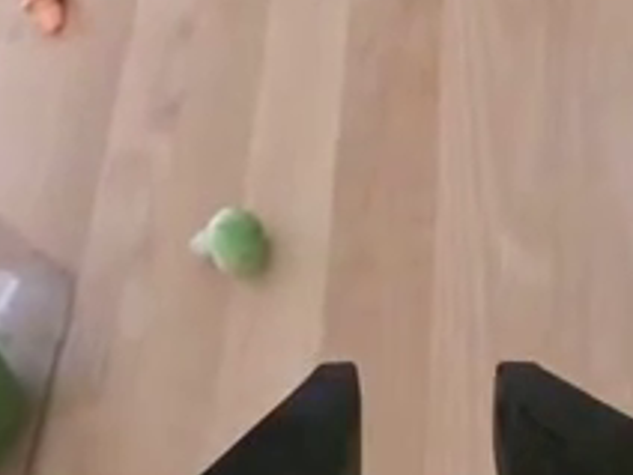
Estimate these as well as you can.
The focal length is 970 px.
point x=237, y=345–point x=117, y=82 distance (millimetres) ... 194
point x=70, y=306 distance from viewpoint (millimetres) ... 469
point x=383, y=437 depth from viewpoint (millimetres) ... 347
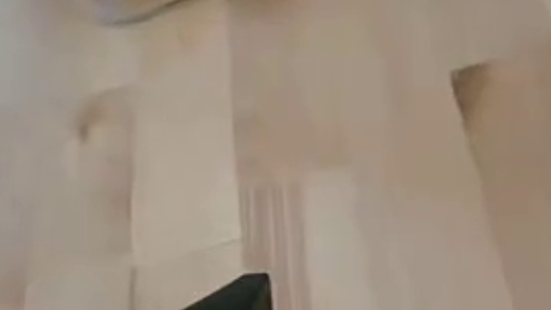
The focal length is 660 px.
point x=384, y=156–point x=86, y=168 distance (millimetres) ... 138
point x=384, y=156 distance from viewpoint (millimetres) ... 263
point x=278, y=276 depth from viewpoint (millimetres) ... 250
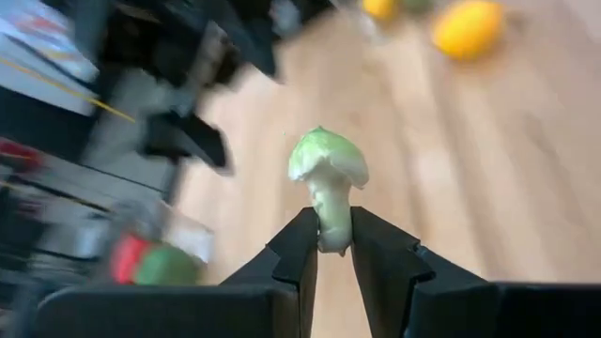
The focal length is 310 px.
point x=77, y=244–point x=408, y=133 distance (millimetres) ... 3489
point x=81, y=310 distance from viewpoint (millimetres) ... 36
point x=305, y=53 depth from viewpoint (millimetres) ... 612
